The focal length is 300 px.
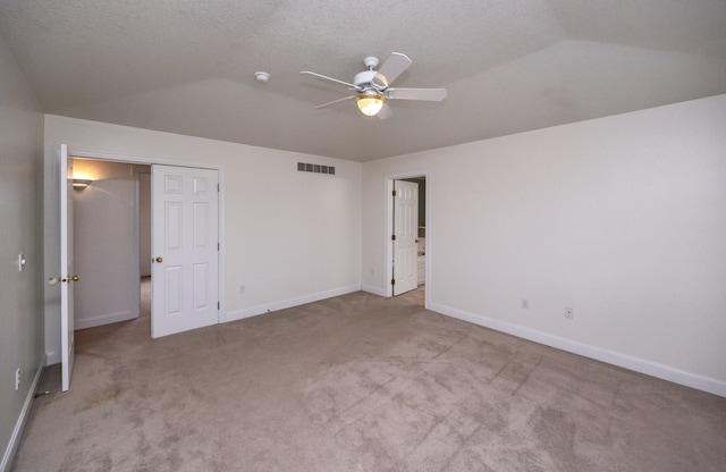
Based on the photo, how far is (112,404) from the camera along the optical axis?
237 cm

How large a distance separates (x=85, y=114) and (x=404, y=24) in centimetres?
329

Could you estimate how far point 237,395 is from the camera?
250 cm

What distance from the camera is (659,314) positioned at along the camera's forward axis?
2.81 m

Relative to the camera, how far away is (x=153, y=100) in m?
2.84

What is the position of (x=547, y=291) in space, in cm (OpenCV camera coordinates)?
(218, 65, 350)

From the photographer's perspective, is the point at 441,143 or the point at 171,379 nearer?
the point at 171,379

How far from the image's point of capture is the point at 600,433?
208 cm

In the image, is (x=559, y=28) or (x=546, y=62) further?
(x=546, y=62)

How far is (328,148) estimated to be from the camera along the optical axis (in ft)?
15.4

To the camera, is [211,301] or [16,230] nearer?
[16,230]

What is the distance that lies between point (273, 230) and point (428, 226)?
243 centimetres

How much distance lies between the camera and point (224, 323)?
4.10 metres

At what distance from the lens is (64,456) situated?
73.2 inches

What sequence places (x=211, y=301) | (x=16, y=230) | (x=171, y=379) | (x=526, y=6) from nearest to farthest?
(x=526, y=6) < (x=16, y=230) < (x=171, y=379) < (x=211, y=301)

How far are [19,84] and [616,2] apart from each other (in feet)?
13.0

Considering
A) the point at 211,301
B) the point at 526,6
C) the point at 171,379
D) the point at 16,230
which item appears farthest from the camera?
the point at 211,301

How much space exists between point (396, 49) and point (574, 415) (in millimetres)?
3025

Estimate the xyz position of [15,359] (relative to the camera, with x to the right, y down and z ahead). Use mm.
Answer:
(-2360, 835, 2016)

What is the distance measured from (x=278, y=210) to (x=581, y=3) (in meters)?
4.05

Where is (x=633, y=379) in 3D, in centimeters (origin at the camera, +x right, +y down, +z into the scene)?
(251, 133, 276)

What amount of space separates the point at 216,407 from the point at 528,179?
3980 mm

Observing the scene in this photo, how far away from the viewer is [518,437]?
6.68 feet
